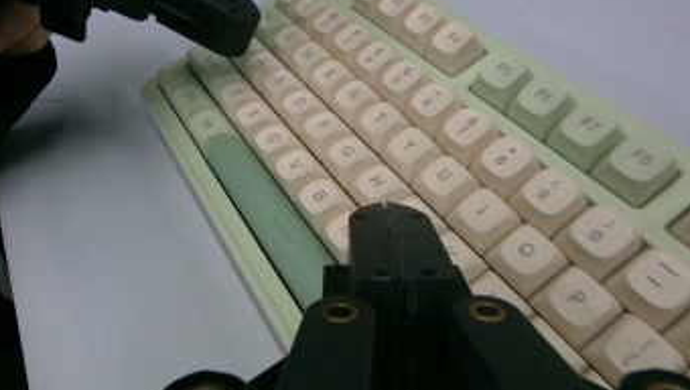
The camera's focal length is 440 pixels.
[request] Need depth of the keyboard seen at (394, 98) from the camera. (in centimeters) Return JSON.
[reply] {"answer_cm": 17.7}
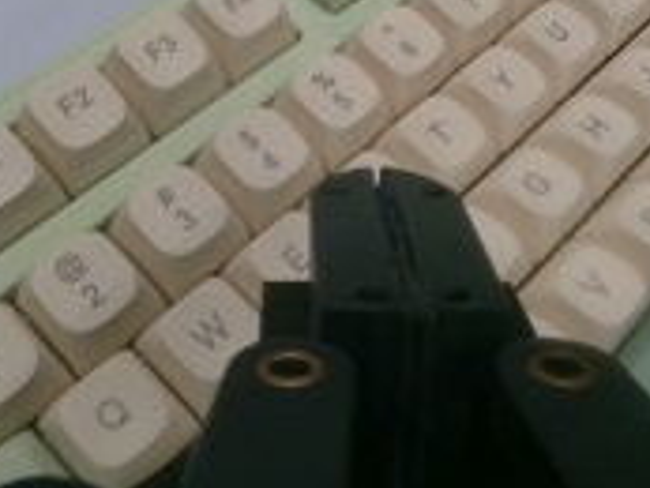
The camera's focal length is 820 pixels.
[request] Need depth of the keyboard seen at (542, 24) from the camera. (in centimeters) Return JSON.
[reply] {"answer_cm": 16.4}
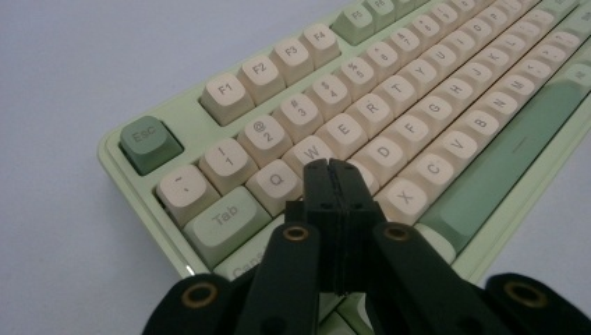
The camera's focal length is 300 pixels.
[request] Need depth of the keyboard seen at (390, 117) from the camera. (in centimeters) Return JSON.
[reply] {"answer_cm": 13.8}
